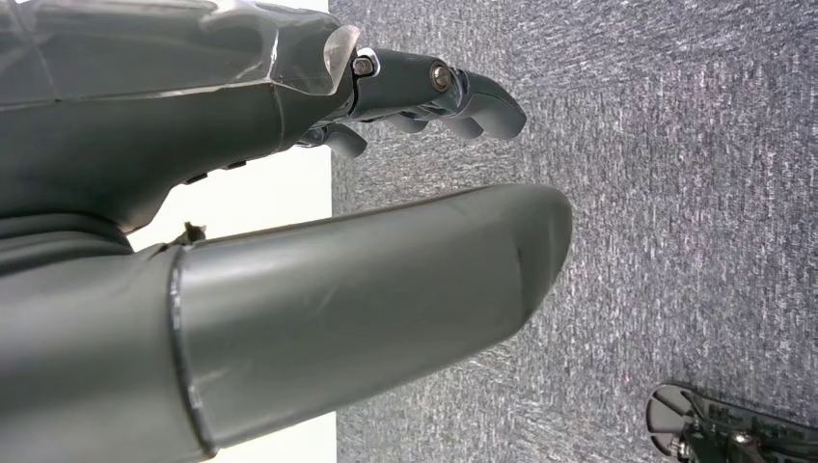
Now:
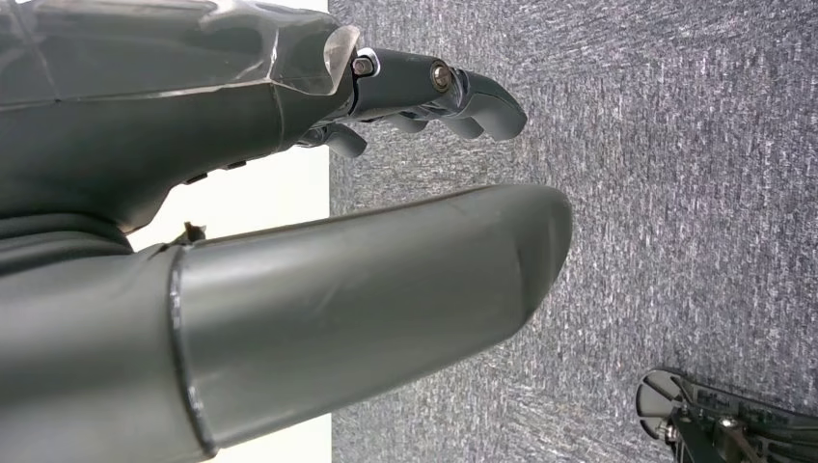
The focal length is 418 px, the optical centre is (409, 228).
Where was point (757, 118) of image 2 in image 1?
[758, 129]
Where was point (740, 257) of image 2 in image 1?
[746, 268]
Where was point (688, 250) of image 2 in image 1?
[693, 262]
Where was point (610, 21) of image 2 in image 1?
[607, 37]
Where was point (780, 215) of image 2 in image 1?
[786, 226]
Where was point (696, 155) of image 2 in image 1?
[699, 167]
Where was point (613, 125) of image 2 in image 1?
[614, 139]
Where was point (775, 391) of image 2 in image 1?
[788, 404]
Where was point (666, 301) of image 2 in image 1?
[673, 314]
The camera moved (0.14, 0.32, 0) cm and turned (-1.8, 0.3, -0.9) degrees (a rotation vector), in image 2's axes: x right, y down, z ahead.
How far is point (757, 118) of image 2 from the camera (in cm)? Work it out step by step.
In image 1: (758, 129)
Lens distortion: small
Without the rotation = (758, 129) rotated by (1.8, -0.3, 0.9) degrees = (759, 121)
Disparity in y = 121 − 118 = 3 px, too small to triangulate
Estimated depth ≈ 33.8 cm
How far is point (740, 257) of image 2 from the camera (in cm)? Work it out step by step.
In image 1: (746, 268)
Lens distortion: small
Without the rotation = (746, 268) rotated by (1.8, -0.3, 0.9) degrees = (741, 260)
Disparity in y = 260 − 257 = 3 px, too small to triangulate
Estimated depth ≈ 35.2 cm
